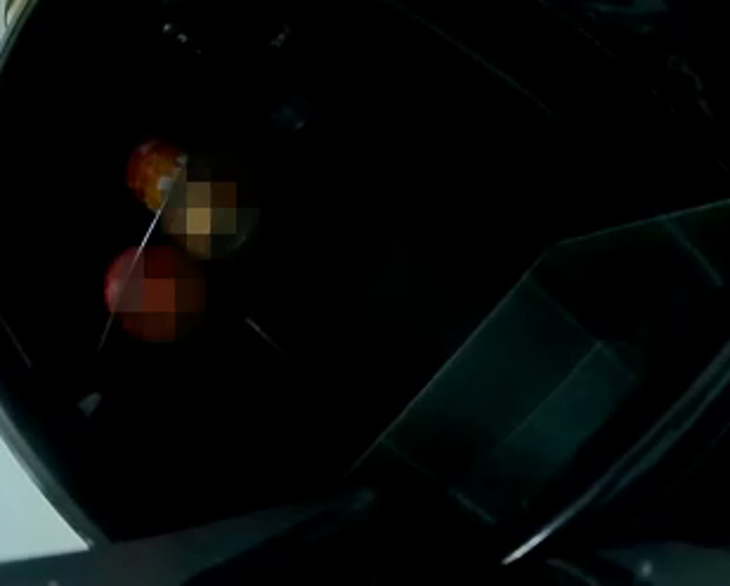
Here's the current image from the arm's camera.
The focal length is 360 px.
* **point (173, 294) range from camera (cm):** 28.3
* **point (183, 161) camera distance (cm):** 26.6
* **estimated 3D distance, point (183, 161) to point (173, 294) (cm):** 10.6
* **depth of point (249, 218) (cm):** 29.0
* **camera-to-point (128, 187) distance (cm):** 28.3
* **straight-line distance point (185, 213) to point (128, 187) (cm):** 8.3
